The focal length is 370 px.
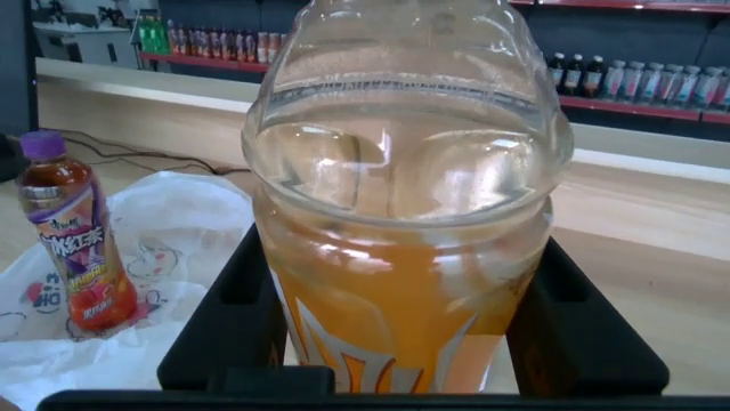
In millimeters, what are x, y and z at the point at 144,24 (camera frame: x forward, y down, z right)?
(2202, -1067, -1290)

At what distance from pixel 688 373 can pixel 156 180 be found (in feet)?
2.20

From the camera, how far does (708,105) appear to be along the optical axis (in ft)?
5.17

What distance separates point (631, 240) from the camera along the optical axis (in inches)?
23.49

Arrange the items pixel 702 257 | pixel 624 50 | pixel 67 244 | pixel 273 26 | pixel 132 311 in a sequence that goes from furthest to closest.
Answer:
pixel 273 26 → pixel 624 50 → pixel 702 257 → pixel 132 311 → pixel 67 244

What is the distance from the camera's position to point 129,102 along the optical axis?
0.81m

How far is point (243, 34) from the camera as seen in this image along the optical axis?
85.88 inches

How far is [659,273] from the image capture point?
1.756 ft

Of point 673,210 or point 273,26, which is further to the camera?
point 273,26

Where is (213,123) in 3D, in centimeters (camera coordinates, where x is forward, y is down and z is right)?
(76.7, -16.6, -30.5)

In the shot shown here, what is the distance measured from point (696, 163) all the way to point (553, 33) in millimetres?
1674

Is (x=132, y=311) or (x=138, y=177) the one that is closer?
(x=132, y=311)

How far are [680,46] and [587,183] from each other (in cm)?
172.1

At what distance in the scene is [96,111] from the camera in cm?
86.1

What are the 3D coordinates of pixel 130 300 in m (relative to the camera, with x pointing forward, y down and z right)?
(0.414, 0.107, -0.257)

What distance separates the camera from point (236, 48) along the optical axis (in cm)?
220.1

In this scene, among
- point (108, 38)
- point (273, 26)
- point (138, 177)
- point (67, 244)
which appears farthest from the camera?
point (108, 38)

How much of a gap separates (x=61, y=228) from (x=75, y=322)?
4.80 inches

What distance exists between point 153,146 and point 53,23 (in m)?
4.64

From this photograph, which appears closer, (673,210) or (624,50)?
(673,210)

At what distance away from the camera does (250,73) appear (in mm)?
2343

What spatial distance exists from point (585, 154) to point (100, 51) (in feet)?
17.04

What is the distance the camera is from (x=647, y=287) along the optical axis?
51.0cm
